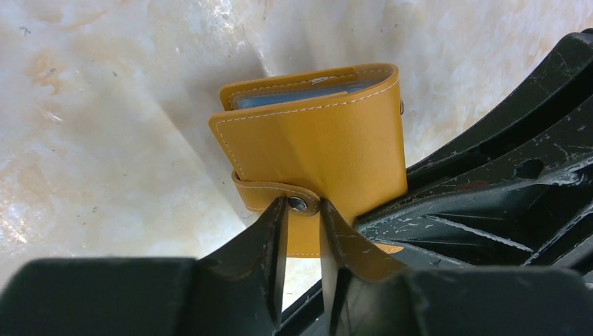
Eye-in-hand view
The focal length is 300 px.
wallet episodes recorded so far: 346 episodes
(1) What's the distance from my viewpoint to the spot at pixel column 441, row 206?
Solution: Approximately 13.5 cm.
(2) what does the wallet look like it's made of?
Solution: it looks like leather or something leather-like.
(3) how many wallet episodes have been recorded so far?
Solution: 346 episodes
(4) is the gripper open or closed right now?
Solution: it looks nearly closed, with its fingertips close together.
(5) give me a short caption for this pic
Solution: gripper at a tan wallet's snap
(6) Estimate the real-world distance between the spot at pixel column 477, row 265 and the metal snap near column 299, row 204.
Solution: About 9.4 cm.
(7) Depth to the spot at pixel column 326, row 99, please.
Solution: The depth is 11.0 cm.
